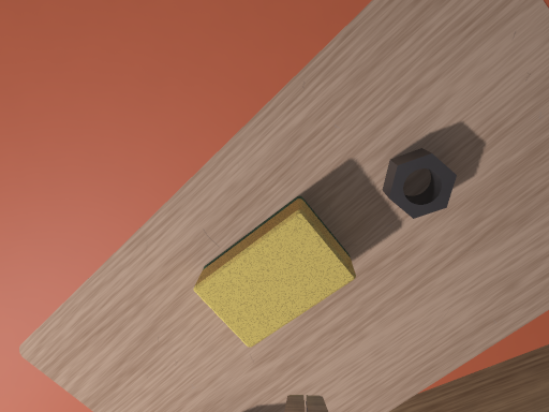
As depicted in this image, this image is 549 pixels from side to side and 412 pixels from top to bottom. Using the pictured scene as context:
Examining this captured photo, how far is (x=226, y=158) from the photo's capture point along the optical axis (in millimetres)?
268

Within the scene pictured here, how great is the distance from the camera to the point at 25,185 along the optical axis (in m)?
0.282

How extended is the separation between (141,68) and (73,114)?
0.193 ft

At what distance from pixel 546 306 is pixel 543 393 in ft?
1.503

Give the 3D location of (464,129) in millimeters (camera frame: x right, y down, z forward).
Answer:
(127, -51, 255)

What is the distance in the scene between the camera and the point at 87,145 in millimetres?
271

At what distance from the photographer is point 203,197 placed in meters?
0.278

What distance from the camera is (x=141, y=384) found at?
334 mm

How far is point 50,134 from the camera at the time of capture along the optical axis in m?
0.269

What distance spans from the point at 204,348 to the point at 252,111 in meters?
0.197

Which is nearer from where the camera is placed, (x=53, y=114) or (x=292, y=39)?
(x=292, y=39)

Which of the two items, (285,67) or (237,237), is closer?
(285,67)

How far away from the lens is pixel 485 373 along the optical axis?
70.0 cm

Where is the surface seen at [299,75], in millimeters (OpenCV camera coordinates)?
(16, -85, 249)

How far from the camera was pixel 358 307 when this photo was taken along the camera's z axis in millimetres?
300

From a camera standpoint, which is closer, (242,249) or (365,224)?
(242,249)

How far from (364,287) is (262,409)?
0.482 ft
